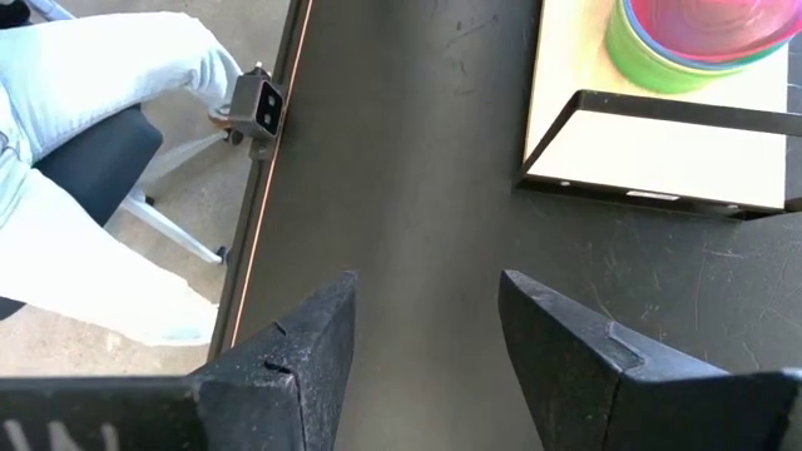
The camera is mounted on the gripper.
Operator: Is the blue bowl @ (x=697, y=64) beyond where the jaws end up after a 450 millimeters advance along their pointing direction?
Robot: No
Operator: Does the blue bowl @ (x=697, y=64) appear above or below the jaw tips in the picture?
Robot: Above
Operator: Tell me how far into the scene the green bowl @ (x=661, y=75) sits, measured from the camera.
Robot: 294 millimeters
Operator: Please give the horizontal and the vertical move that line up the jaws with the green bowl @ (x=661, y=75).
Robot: Right 179 millimeters / up 55 millimeters
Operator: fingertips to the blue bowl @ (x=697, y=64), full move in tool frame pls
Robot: Right 189 millimeters / up 62 millimeters / forward 196 millimeters
